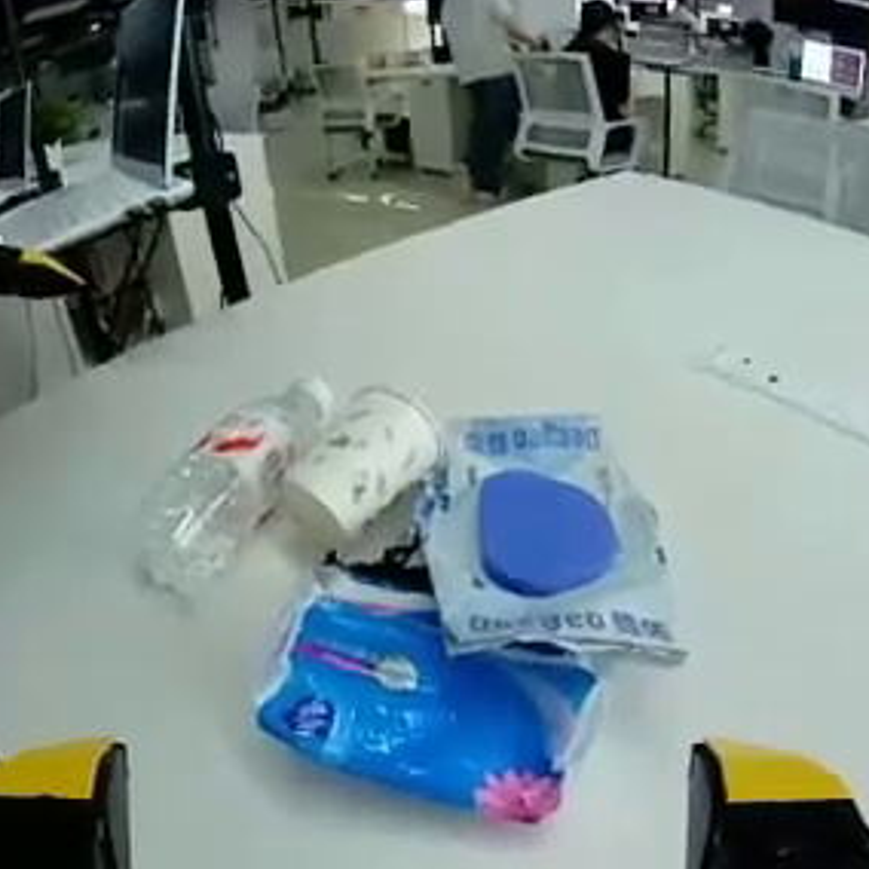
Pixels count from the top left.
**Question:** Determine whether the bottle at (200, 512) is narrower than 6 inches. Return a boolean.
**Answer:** True

